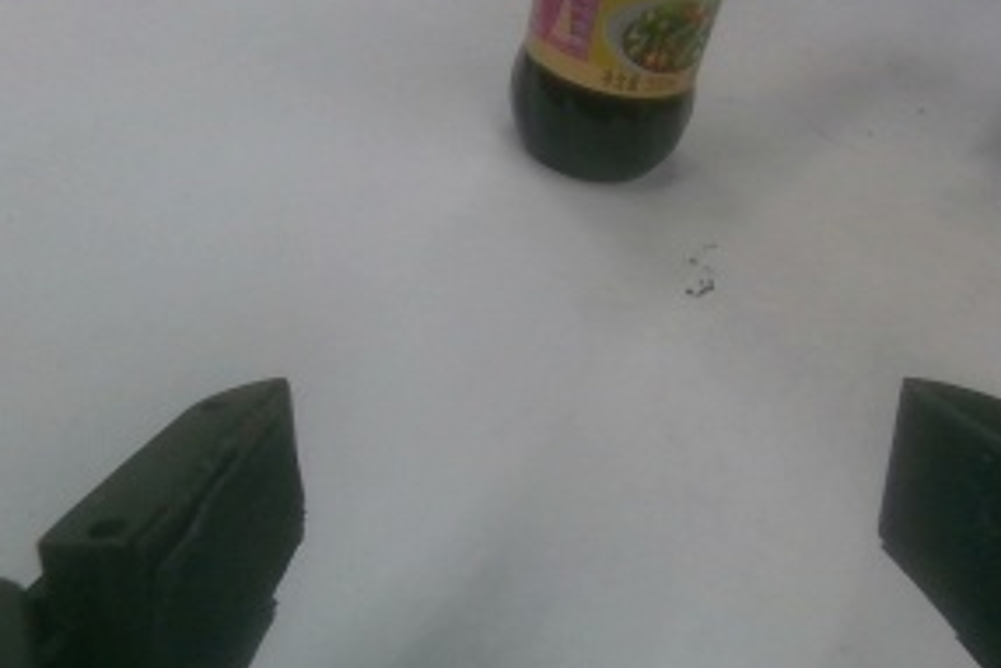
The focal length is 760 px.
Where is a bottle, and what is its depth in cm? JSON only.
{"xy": [624, 15], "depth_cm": 22.5}
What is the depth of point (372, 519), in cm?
17.0
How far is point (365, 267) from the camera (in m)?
0.225
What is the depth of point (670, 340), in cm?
22.5
